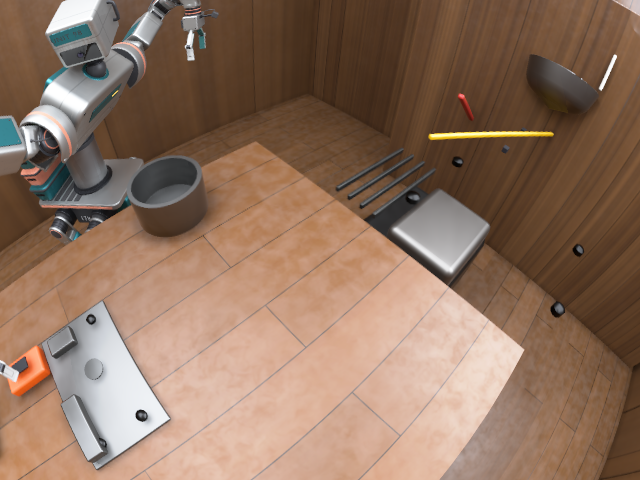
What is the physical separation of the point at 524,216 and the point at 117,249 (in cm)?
186.2

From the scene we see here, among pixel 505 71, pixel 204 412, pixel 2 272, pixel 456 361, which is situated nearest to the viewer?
pixel 204 412

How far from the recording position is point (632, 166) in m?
0.972

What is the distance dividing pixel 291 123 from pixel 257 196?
5.786 feet

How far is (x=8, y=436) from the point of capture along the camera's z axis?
43.3cm

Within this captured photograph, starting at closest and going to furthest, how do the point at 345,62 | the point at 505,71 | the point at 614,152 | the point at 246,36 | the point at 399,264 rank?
1. the point at 399,264
2. the point at 614,152
3. the point at 505,71
4. the point at 246,36
5. the point at 345,62

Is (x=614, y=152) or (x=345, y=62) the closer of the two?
(x=614, y=152)

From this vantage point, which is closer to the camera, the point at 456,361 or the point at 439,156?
the point at 456,361

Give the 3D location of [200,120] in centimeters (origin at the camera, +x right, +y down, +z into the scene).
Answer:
(-90.6, -90.6, 228.4)

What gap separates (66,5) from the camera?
0.602m

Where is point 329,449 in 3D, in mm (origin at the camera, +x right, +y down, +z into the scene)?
(19, 409, 556)

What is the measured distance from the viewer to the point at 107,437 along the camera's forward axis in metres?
0.500

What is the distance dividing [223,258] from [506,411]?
1.404 m

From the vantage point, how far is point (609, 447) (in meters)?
1.029

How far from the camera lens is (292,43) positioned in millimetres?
2399

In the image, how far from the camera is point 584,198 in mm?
1243

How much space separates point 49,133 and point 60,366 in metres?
0.631

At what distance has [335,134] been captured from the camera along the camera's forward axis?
2.483 m

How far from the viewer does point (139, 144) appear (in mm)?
2016

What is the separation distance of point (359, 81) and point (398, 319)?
2.209 meters

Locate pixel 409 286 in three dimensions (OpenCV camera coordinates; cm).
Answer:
(22.8, 11.8, 81.4)

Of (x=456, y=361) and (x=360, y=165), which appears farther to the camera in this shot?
(x=360, y=165)

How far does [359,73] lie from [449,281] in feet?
6.350
